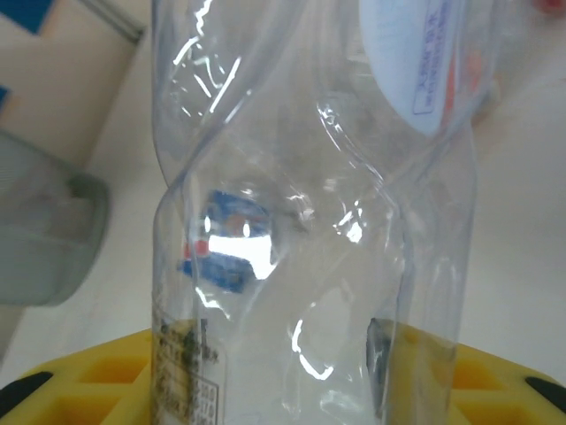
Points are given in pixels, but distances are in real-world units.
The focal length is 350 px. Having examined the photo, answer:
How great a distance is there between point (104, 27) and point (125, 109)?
226mm

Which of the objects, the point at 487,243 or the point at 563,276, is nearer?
the point at 563,276

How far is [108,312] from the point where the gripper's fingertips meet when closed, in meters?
0.402

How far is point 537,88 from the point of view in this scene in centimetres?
23.0

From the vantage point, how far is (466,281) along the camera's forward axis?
216 mm

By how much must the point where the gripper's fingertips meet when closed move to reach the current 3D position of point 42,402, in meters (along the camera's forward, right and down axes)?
(-0.039, -0.039, -0.003)

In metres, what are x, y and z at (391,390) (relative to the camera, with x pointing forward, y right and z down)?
(0.073, 0.023, 0.038)

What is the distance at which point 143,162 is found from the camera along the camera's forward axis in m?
0.500

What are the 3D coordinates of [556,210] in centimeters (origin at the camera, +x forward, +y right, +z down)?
(20.2, 16.2, -0.1)

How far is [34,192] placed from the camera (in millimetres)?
433

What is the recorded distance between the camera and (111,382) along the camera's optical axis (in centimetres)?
6.6

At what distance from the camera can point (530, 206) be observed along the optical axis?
8.26 inches

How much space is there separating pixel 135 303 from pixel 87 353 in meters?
0.360

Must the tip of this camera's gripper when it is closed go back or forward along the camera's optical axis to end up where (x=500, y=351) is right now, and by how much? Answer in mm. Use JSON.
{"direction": "forward", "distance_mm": 100}

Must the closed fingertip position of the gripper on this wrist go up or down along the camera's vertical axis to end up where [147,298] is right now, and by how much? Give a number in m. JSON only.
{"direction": "down", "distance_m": 0.063}

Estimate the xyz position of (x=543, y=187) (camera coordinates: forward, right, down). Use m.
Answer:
(0.209, 0.160, -0.015)

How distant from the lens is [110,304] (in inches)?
16.81

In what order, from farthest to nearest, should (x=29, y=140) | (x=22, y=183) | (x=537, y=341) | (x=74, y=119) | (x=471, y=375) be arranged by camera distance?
(x=74, y=119) > (x=29, y=140) > (x=22, y=183) > (x=537, y=341) > (x=471, y=375)

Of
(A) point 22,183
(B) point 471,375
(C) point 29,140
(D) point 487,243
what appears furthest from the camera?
(C) point 29,140

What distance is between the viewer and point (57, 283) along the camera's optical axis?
0.463 meters

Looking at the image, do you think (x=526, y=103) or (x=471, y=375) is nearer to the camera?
(x=471, y=375)

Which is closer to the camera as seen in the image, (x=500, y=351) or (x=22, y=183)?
(x=500, y=351)

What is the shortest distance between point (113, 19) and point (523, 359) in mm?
832

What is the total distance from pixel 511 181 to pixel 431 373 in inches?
7.83

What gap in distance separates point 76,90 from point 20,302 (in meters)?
0.410

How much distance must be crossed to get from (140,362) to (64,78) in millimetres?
744

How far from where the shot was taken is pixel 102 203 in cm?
50.5
